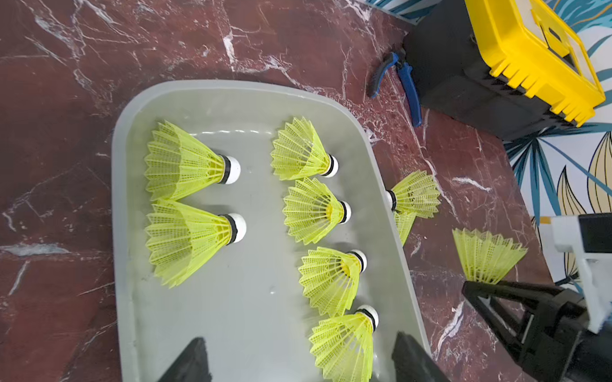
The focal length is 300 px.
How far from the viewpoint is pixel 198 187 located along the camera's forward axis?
0.260 m

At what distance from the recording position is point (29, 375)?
0.653 ft

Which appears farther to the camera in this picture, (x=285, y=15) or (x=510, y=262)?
(x=285, y=15)

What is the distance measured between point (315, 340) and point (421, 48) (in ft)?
1.565

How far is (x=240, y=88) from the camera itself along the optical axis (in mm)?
273

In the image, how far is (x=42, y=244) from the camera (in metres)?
0.218

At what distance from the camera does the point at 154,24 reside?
0.312m

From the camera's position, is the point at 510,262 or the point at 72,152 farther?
the point at 510,262

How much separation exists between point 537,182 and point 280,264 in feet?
2.250

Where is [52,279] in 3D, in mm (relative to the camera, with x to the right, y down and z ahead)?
(-183, 59, 217)

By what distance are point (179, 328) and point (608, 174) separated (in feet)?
2.618

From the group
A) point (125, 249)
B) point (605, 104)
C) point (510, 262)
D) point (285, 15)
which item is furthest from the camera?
point (605, 104)

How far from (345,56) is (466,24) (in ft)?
0.603

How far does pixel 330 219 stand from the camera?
11.91 inches

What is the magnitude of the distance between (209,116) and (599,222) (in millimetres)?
356

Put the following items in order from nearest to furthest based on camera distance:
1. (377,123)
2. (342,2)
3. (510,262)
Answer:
(510,262)
(377,123)
(342,2)

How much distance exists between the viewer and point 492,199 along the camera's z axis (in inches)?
23.63

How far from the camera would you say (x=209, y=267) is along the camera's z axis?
0.275 meters

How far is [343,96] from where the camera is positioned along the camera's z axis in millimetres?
445

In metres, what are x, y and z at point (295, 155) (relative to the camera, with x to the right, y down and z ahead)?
(-0.011, -0.035, 0.322)

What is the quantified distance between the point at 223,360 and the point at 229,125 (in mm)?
204

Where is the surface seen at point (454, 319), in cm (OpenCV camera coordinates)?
(20.9, 17.0, 44.0)

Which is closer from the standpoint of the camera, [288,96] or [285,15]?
[288,96]
